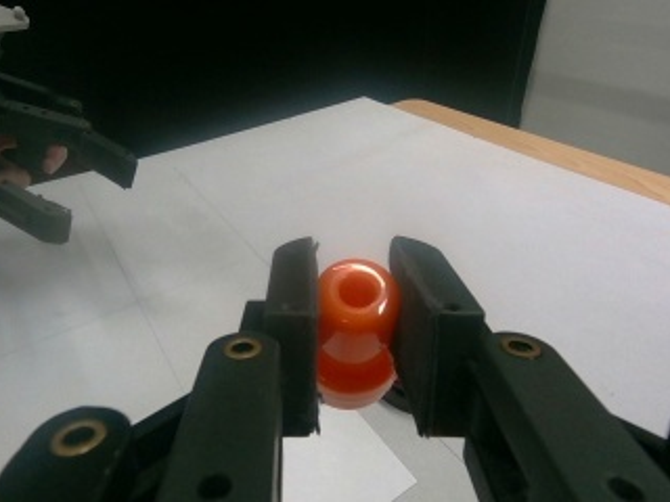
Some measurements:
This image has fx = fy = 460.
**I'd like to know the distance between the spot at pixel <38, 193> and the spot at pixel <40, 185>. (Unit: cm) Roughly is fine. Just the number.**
2

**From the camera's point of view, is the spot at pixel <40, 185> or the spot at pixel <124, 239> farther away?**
spot at pixel <40, 185>

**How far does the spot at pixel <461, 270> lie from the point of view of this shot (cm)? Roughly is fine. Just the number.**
32

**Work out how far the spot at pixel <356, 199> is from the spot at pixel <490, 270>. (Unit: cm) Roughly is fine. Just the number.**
14

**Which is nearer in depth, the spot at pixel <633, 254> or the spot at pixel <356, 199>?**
spot at pixel <633, 254>

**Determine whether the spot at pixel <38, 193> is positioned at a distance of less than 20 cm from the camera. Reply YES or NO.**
NO

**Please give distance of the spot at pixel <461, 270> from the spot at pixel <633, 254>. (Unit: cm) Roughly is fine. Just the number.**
12

